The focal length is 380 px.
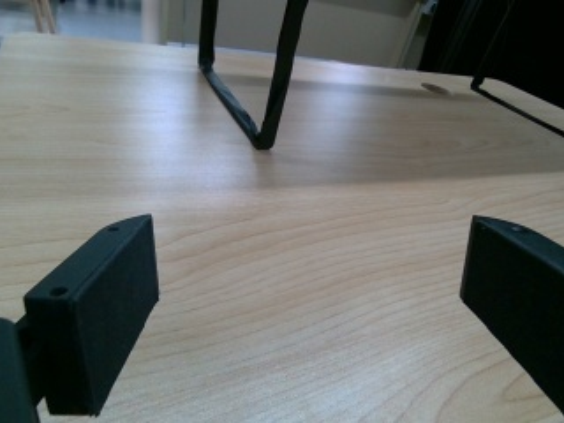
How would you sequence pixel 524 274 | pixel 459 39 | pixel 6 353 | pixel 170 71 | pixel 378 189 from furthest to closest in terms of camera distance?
1. pixel 459 39
2. pixel 170 71
3. pixel 378 189
4. pixel 524 274
5. pixel 6 353

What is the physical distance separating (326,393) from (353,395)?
12mm

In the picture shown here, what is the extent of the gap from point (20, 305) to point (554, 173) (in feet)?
1.623

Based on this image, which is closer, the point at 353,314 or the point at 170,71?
the point at 353,314

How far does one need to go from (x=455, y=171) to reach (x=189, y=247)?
0.914 ft

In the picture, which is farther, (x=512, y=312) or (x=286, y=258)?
(x=286, y=258)

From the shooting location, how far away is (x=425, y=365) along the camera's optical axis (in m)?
0.187

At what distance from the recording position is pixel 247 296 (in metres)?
0.199

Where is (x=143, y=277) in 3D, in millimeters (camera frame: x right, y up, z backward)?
(-33, -16, -90)

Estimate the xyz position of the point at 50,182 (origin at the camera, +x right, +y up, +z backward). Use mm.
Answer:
(-149, 19, -241)

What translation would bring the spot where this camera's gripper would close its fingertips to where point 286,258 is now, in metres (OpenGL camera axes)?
(-0.005, -0.020, -0.115)

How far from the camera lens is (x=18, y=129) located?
28.1 cm

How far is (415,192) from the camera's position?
12.77 inches

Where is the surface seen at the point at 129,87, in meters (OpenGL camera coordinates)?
(-0.154, 0.125, -0.382)

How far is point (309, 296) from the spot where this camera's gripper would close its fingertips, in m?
0.102

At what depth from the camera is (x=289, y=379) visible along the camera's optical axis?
0.167 m

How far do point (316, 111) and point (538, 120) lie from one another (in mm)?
373

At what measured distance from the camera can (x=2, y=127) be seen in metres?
0.279

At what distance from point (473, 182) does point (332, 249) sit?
0.198m

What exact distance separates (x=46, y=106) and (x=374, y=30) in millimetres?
1841

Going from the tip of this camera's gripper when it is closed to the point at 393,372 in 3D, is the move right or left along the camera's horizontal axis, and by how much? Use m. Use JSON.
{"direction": "right", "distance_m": 0.045}

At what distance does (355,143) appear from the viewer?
37.9cm

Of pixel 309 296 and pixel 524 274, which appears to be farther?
pixel 309 296

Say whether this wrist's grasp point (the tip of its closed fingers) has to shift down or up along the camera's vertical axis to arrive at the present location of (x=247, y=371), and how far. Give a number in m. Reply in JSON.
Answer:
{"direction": "down", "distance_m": 0.062}

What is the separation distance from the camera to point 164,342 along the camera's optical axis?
6.64 inches

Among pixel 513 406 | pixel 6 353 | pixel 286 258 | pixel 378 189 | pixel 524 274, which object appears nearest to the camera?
pixel 6 353

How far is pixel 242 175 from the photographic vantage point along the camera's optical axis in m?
0.293
